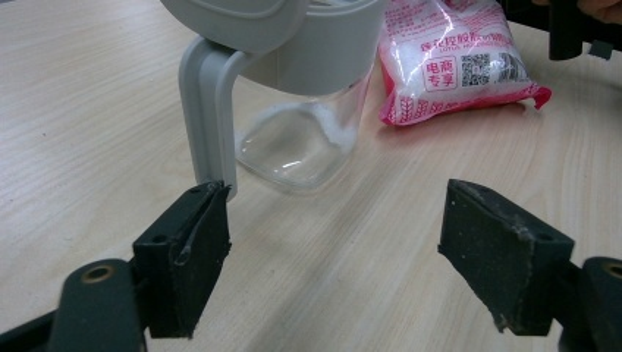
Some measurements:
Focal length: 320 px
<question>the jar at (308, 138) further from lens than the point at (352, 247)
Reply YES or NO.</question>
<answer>YES</answer>
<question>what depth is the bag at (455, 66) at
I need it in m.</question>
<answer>0.222 m</answer>
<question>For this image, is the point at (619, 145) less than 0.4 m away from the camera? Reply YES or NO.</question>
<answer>YES</answer>
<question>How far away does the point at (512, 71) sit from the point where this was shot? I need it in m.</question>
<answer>0.230 m</answer>
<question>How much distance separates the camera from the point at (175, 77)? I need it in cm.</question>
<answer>26.8 cm</answer>
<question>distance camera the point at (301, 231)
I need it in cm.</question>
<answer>17.4 cm</answer>
